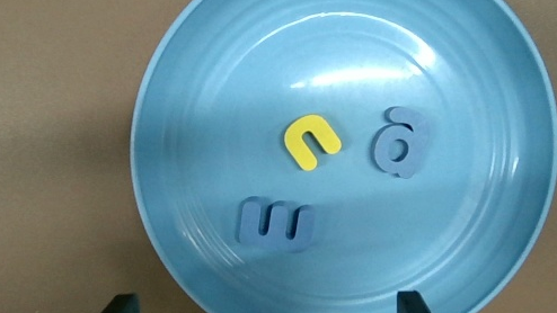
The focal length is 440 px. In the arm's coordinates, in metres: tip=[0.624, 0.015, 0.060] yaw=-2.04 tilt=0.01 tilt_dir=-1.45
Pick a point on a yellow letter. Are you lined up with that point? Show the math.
Yellow letter: at (295, 139)
Where the gripper would land: (274, 245)
Gap right in the picture ~ 0.012 m
Gap up in the picture ~ 0.054 m
Picture right, in the arm's axes = (cos(yaw), sin(yaw)) = (cos(-2.04), sin(-2.04)) = (-0.452, -0.892)
Picture up, in the arm's axes = (-sin(yaw), cos(yaw)) = (0.892, -0.452)
Move = gap right * picture right + gap up * picture up = 0.012 * (-0.452, -0.892) + 0.054 * (0.892, -0.452) = (0.043, -0.035) m
Target = tip + move = (0.624, 0.015) + (0.043, -0.035) = (0.667, -0.020) m
Distance to move = sqrt(0.043**2 + (-0.035)**2) = 0.055 m
Lined up (within 0.02 m)? 0.055 >= 0.02, so no
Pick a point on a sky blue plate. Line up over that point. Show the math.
Sky blue plate: at (476, 239)
Where the gripper would land: (274, 245)
Gap right in the picture ~ 0.102 m
Gap up in the picture ~ 0.001 m
Picture right, in the arm's axes = (cos(yaw), sin(yaw)) = (cos(-2.04), sin(-2.04)) = (-0.452, -0.892)
Picture up, in the arm's axes = (-sin(yaw), cos(yaw)) = (0.892, -0.452)
Move = gap right * picture right + gap up * picture up = 0.102 * (-0.452, -0.892) + 0.001 * (0.892, -0.452) = (-0.045, -0.091) m
Target = tip + move = (0.624, 0.015) + (-0.045, -0.091) = (0.579, -0.076) m
Distance to move = sqrt((-0.045)**2 + (-0.091)**2) = 0.102 m
Lined up before moving (within 0.02 m)? 0.102 >= 0.02, so no
